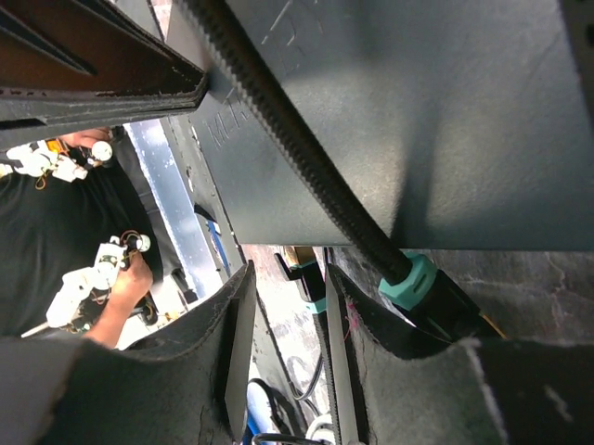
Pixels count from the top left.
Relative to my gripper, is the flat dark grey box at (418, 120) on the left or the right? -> Right
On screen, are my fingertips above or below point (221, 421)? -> Above
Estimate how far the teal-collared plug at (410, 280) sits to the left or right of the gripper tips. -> Right 28 millimeters
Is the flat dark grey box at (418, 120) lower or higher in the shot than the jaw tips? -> Higher
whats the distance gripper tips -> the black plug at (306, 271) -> 8 millimeters
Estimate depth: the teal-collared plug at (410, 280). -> 82 millimeters
